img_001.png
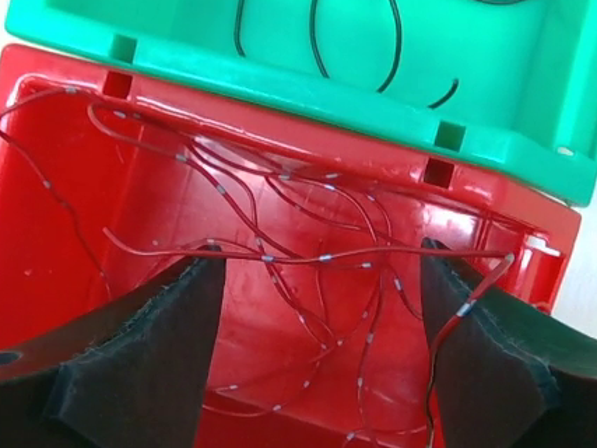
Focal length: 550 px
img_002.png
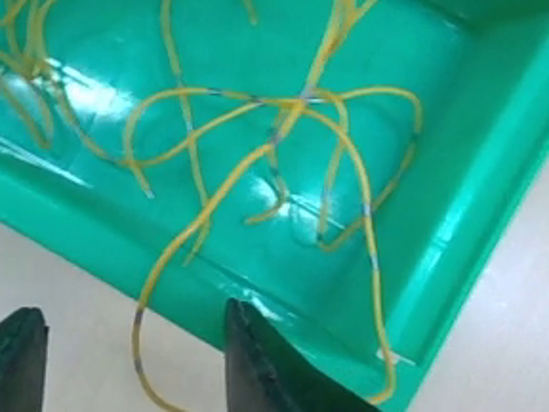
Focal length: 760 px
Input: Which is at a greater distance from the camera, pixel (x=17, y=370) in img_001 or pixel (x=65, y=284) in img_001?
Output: pixel (x=65, y=284) in img_001
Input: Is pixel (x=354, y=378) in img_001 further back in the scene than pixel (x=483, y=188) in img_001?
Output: Yep
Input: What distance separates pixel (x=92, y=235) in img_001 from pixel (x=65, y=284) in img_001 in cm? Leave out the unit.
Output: 2.1
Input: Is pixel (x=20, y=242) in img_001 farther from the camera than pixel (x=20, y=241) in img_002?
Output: Nope
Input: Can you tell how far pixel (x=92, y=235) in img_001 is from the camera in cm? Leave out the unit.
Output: 21.3
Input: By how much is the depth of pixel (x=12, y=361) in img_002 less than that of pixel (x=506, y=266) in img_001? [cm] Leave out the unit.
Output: 6.7
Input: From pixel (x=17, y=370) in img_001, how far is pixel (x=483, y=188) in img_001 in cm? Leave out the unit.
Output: 11.0
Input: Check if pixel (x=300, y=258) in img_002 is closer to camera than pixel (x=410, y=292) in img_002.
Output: Nope
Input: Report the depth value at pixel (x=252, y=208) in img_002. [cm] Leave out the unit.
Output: 22.9
